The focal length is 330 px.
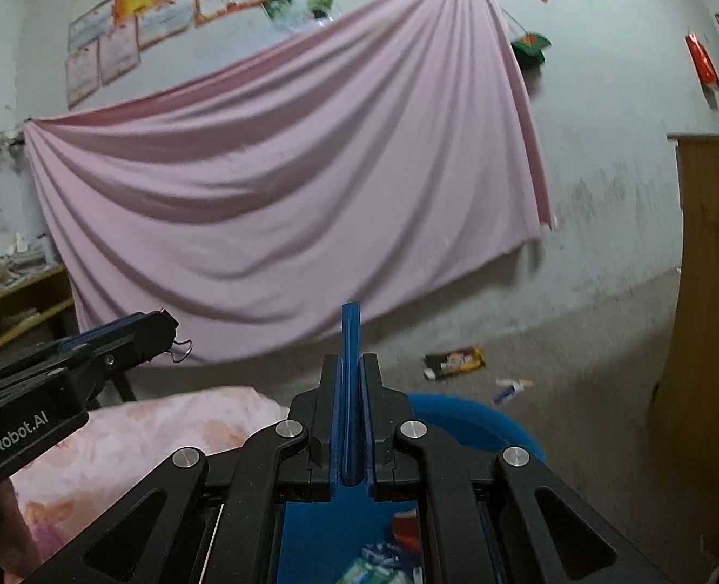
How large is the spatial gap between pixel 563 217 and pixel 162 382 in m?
1.75

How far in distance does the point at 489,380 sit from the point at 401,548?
0.75 m

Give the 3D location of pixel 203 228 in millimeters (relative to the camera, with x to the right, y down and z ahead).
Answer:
(-504, -203, 977)

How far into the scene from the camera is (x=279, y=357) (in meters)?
1.19

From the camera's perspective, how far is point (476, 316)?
1196mm

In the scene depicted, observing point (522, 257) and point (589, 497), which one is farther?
point (522, 257)

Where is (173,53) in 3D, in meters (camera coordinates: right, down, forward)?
(-0.658, -0.852, 0.819)

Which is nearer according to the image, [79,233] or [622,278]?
[79,233]

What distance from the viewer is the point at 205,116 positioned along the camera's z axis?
862 millimetres

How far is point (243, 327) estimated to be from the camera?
1.03m

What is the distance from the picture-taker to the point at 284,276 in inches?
40.20

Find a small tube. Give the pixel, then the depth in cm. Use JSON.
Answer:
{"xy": [510, 389], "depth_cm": 94.6}

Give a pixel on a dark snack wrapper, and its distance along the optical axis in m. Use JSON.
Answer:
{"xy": [455, 362], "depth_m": 1.164}

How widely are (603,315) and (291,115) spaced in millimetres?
1422

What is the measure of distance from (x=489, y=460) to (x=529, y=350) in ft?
3.92

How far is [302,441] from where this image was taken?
0.261 ft

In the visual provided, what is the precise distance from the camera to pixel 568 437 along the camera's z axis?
2.256 ft

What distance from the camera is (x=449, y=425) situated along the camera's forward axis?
32.2 cm
